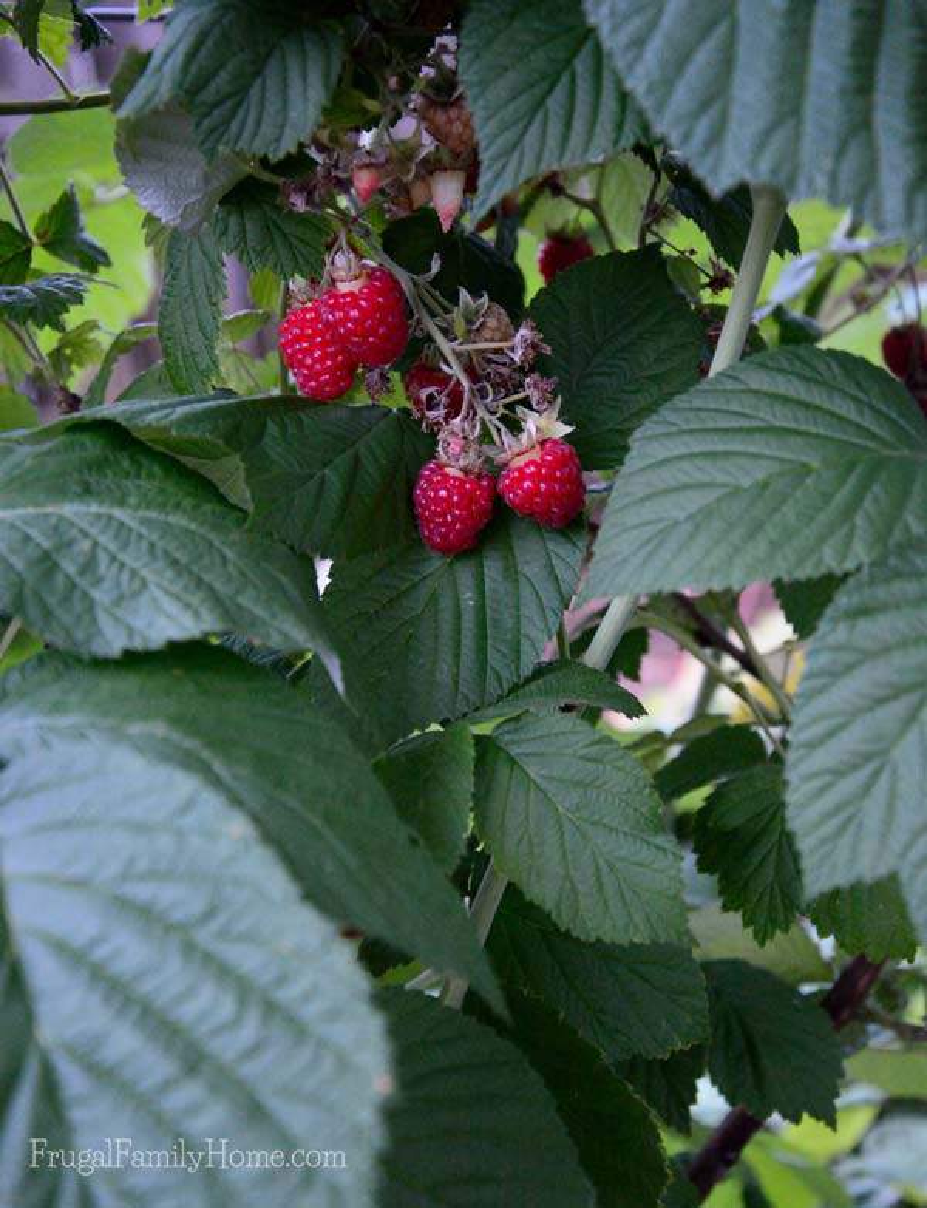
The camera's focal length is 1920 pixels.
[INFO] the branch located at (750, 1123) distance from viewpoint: 0.58 meters.
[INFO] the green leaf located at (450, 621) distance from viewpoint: 0.40 meters.
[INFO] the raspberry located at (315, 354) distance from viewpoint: 0.41 meters.
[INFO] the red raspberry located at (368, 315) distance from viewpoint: 0.40 meters.
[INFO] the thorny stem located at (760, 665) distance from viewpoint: 0.56 meters.
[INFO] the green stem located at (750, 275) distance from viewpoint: 0.40 meters.
